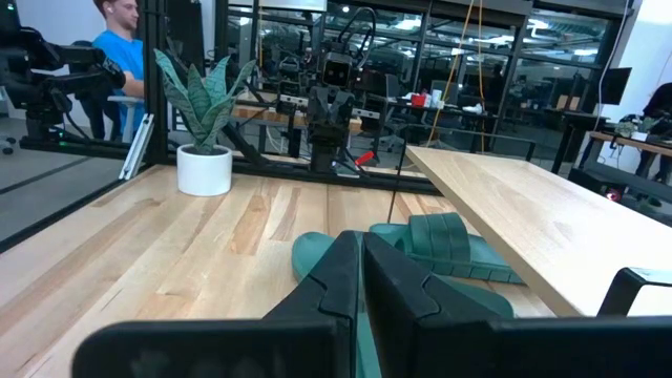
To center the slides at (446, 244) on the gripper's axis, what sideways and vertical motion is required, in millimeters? right by 139 mm, then down by 178 mm
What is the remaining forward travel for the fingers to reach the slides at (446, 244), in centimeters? 30.5 cm
